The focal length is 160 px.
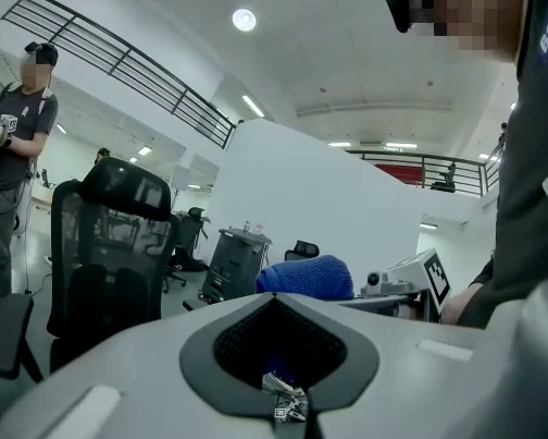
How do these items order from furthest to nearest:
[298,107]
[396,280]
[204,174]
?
[298,107] > [204,174] > [396,280]

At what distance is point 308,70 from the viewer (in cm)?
362.1

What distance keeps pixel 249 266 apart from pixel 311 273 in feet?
5.947

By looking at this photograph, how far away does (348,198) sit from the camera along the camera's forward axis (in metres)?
2.077

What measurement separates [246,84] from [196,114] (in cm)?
169.2

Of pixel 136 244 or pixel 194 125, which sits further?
pixel 194 125

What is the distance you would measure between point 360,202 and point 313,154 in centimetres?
108.0

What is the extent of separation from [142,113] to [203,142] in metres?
1.464

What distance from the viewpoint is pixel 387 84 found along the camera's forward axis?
10.593 ft

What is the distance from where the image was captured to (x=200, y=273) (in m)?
2.814

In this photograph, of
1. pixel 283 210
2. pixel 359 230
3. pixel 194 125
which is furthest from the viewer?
pixel 194 125

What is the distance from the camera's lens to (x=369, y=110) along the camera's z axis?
13.945ft

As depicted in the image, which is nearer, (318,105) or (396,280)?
(396,280)

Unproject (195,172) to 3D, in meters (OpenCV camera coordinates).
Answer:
(-2.020, -1.196, 3.873)

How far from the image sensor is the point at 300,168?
8.368 feet

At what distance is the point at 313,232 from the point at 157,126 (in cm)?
349.9

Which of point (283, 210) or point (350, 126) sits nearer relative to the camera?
point (283, 210)

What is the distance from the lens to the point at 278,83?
441.6cm

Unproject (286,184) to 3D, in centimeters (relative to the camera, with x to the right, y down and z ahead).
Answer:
(20.2, -56.2, 259.9)

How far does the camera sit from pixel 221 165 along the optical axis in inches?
146.80

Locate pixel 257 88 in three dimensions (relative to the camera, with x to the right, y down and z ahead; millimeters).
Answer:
(-477, -3759, 3952)

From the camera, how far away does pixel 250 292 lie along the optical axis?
193.3 cm

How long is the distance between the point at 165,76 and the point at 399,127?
22.672 ft
